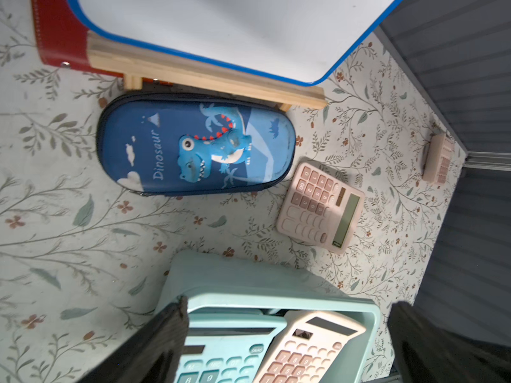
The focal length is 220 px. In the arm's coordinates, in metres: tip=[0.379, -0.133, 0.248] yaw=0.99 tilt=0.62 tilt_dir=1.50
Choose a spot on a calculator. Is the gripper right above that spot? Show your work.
Calculator: at (320, 212)
Going straight down, the gripper lands at: (193, 203)
Gap right in the image ≈ 0.203 m
Gap up in the image ≈ -0.036 m
Image right, in the arm's axes = (cos(yaw), sin(yaw)) = (cos(0.99), sin(0.99)) = (0.549, 0.836)
Image up, in the arm's axes = (-sin(yaw), cos(yaw)) = (-0.836, 0.549)
Move = gap right × image right + gap up × image up = 0.203 × (0.549, 0.836) + (-0.036) × (-0.836, 0.549) = (0.142, 0.150) m
Goal = tip + move = (0.379, -0.133) + (0.142, 0.150) = (0.521, 0.017) m
Distance to move = √(0.142² + 0.150²) = 0.207 m
Lined up (within 0.02 m)? 0.207 ≥ 0.02, so no
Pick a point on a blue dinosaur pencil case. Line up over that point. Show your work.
Blue dinosaur pencil case: at (178, 144)
Going straight down, the gripper lands at: (193, 203)
Gap right in the image ≈ -0.016 m
Gap up in the image ≈ 0.072 m
Image right, in the arm's axes = (cos(yaw), sin(yaw)) = (cos(0.99), sin(0.99)) = (0.549, 0.836)
Image up, in the arm's axes = (-sin(yaw), cos(yaw)) = (-0.836, 0.549)
Move = gap right × image right + gap up × image up = -0.016 × (0.549, 0.836) + 0.072 × (-0.836, 0.549) = (-0.069, 0.026) m
Goal = tip + move = (0.379, -0.133) + (-0.069, 0.026) = (0.310, -0.107) m
Distance to move = √((-0.069)² + 0.026²) = 0.074 m
Lined up to begin with (within 0.02 m)? 0.074 ≥ 0.02, so no
